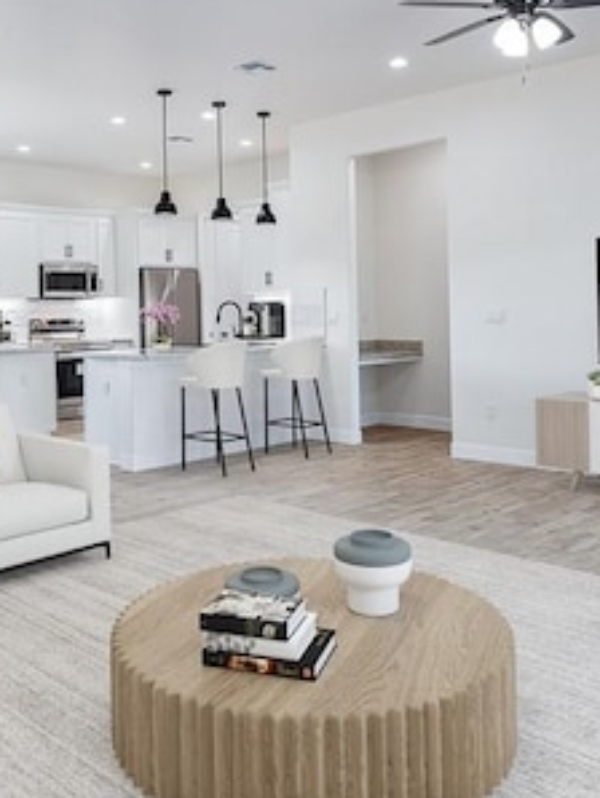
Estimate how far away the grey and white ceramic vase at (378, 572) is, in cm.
238.1
